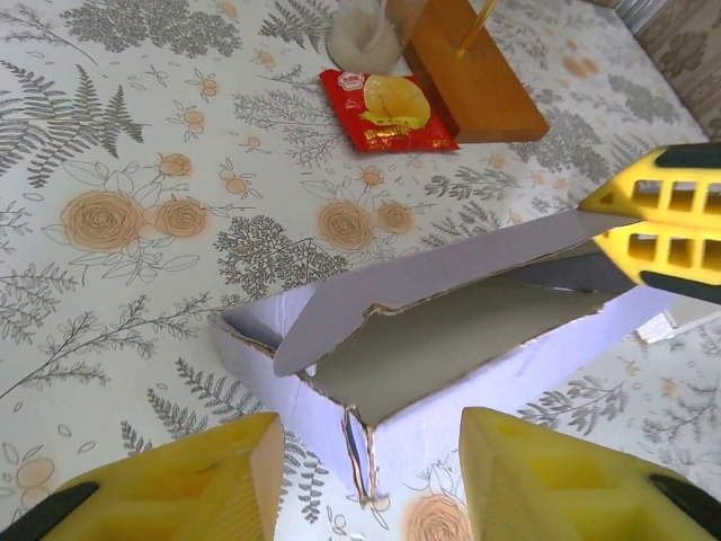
- Does the paper box at column 372, row 419 lie more than 4 centimetres away from the gripper's fingertips in a direct line?
A: Yes
B: No
- B: No
- Moving the gripper left: does that take it toward the red snack packet?
A: Yes
B: No
- B: No
- Okay, so there's the paper box at column 372, row 419. Is the red snack packet closer to the camera than that, or farther?
A: farther
B: closer
- A: farther
- On screen, must the paper box at column 372, row 419 move down or up to reach the red snack packet?
A: up
B: down
- A: up
